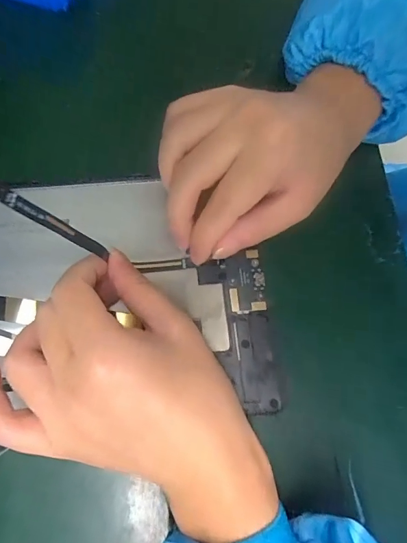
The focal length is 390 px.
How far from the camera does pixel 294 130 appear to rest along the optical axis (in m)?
0.198

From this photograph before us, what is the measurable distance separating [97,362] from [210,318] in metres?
0.089

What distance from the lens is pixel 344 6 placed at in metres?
0.240

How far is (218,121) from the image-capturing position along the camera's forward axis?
0.206 meters

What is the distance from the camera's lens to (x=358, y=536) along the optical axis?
0.203m

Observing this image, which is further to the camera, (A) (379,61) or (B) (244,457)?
(A) (379,61)

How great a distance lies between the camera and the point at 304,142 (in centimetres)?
20.2

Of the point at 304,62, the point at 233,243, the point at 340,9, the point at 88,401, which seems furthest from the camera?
the point at 304,62

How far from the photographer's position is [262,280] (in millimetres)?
238

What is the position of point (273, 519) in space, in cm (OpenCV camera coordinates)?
(2.8, 10.5, 18.1)

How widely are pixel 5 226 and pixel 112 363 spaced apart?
127 mm

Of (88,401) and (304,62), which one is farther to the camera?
(304,62)

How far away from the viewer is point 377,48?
9.48 inches

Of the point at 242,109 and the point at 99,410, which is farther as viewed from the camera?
the point at 242,109

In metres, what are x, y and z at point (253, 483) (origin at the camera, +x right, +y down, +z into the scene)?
(0.020, 0.093, 0.185)

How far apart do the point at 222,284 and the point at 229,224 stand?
0.140 feet

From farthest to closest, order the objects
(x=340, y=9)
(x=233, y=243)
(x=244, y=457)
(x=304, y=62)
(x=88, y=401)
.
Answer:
(x=304, y=62) → (x=340, y=9) → (x=233, y=243) → (x=244, y=457) → (x=88, y=401)

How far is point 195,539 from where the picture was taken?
7.25 inches

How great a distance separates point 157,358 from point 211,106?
0.456 ft

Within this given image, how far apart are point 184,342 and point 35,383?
0.234 feet

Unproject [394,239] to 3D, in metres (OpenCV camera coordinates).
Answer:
(0.129, -0.024, 0.286)

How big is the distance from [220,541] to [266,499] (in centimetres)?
2.6

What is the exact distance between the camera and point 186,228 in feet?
0.725
